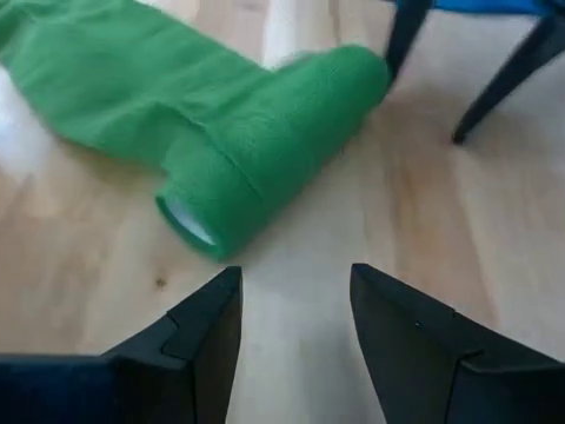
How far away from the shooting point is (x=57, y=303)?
0.404 ft

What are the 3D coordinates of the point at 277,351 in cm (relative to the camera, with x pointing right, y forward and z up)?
(-0.2, 11.9, -4.4)

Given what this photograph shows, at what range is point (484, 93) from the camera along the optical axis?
163 millimetres

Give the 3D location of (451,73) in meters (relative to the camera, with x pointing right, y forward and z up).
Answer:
(0.089, 0.207, 0.073)

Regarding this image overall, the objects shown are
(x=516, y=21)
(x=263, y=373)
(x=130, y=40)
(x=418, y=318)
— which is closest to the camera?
(x=418, y=318)

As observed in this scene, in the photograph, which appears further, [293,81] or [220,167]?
[293,81]

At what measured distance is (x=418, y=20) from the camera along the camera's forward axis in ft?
0.553

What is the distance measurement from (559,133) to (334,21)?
0.441 ft

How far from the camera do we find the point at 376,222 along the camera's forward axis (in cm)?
14.9

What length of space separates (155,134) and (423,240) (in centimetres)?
11.3

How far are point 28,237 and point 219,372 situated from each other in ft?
0.353

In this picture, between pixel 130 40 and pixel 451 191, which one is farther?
pixel 130 40

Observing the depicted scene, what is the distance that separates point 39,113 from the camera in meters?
0.175

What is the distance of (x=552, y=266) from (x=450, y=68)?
11.7 cm

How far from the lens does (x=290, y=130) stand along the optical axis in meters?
0.133

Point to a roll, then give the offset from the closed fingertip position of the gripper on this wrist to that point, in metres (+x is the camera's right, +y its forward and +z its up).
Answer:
[272,137], offset (-0.006, 0.020, 0.045)

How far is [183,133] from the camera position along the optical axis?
0.150 metres

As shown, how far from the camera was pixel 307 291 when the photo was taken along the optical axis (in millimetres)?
131
